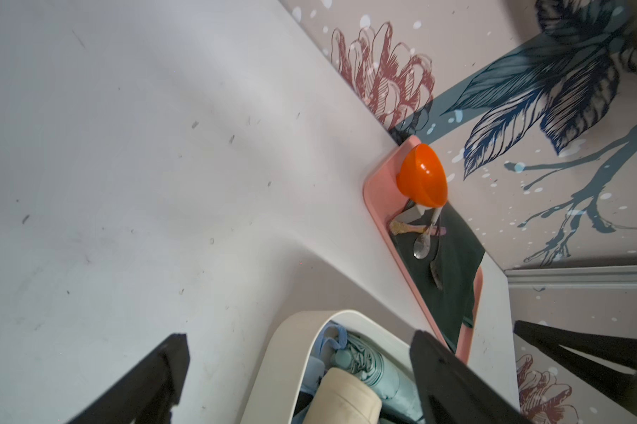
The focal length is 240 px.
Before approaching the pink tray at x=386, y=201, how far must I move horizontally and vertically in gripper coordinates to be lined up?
Right by 153 mm / down by 95 mm.
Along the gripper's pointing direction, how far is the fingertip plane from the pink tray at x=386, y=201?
322 mm.
